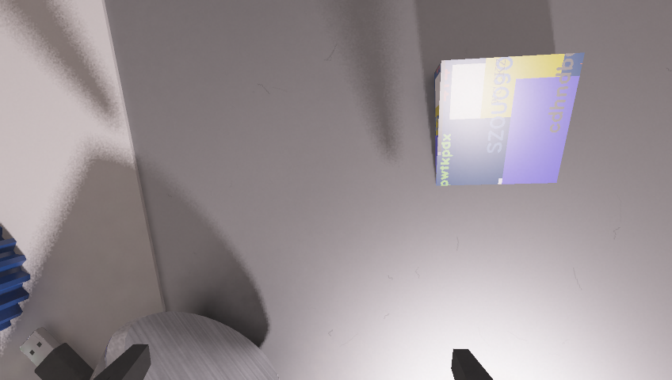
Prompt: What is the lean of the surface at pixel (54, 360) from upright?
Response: 89°

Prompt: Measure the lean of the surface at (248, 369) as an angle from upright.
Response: 0°

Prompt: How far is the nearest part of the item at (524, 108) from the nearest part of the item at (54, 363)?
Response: 16.8 centimeters

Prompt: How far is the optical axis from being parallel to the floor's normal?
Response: 8°

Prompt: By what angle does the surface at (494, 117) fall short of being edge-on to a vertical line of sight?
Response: 61°

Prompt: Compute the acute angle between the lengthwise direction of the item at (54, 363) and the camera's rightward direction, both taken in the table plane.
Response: 44°

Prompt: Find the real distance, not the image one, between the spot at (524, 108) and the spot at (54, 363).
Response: 21.7 centimeters

